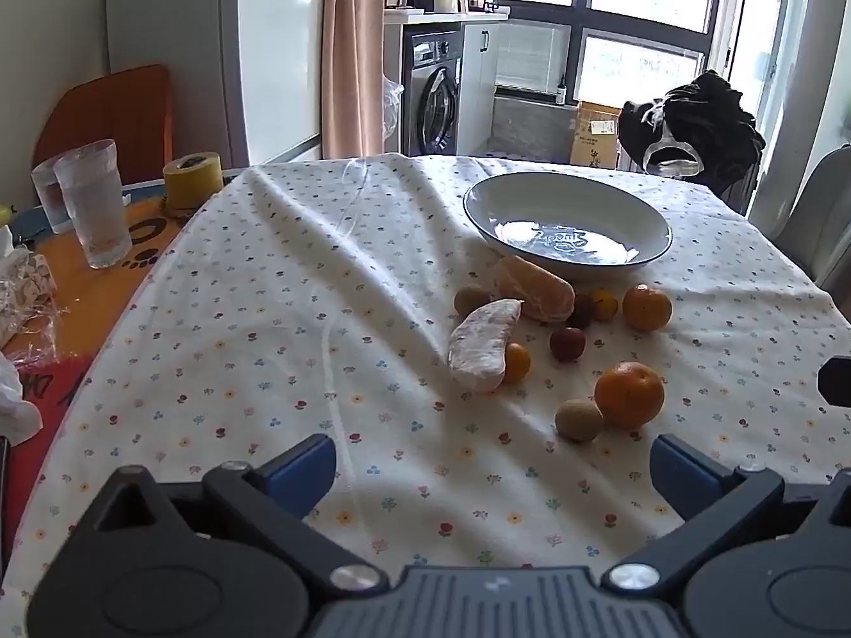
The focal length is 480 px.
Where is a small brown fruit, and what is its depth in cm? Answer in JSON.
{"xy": [577, 419], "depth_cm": 27.4}
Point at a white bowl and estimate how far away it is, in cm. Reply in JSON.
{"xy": [580, 228], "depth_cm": 49.7}
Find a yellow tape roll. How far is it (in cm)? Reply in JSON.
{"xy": [192, 179], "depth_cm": 48.0}
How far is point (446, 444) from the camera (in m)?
0.27
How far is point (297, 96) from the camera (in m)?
1.07
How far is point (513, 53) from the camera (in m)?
2.69
